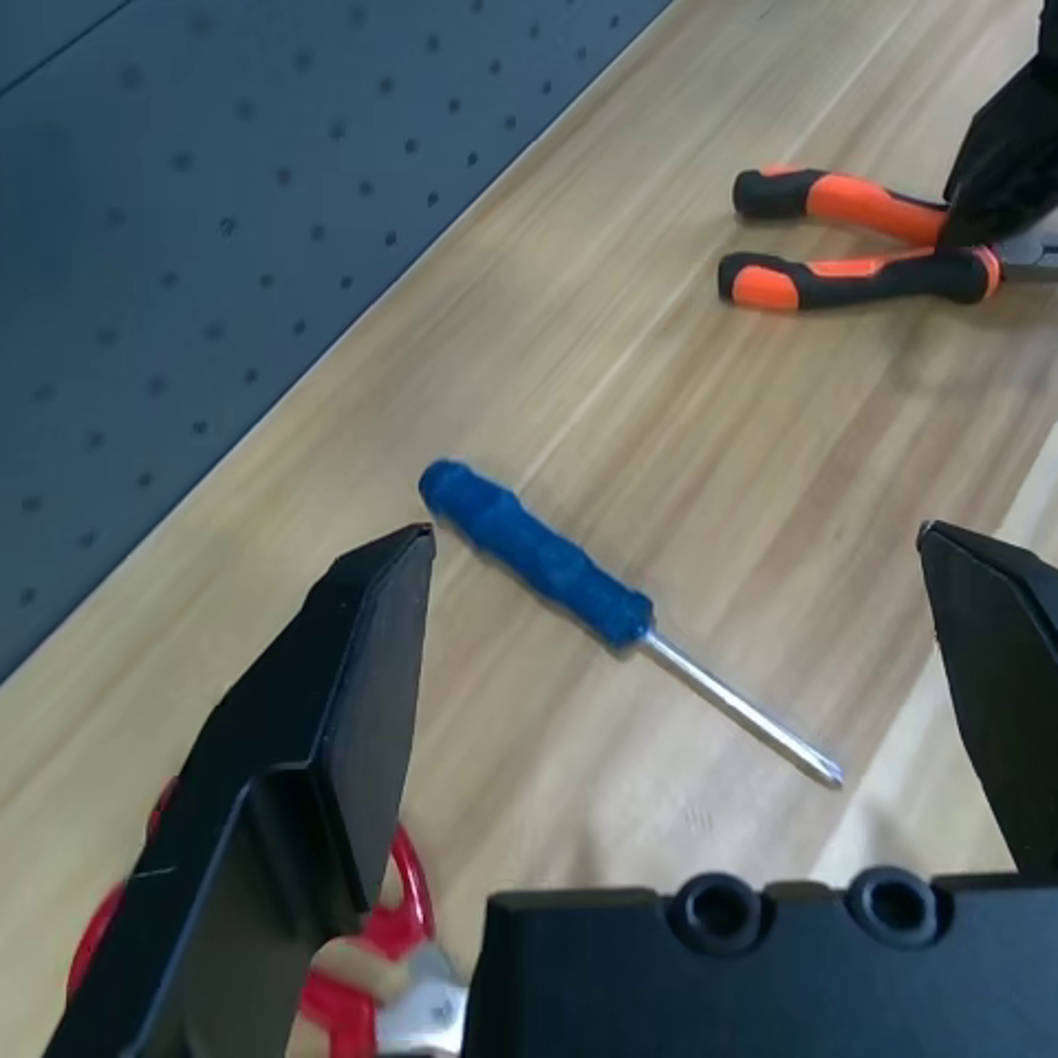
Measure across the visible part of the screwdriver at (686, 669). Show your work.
Real size ≈ 15.4 cm
Edges: (429, 470), (838, 787)
Apparent size = √((838 − 429)² + (787 − 470)²) = 517 px
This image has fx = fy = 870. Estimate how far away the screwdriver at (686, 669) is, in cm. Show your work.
Depth = focal length × real size ÷ apparent size = 870 × 15.4 ÷ 517 = 25.9 cm
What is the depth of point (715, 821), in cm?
24.3
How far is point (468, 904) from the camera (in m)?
0.239
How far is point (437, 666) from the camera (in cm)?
26.9
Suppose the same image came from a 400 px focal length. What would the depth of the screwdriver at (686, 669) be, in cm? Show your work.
Depth = focal length × real size ÷ apparent size = 400 × 15.4 ÷ 517 = 11.9 cm
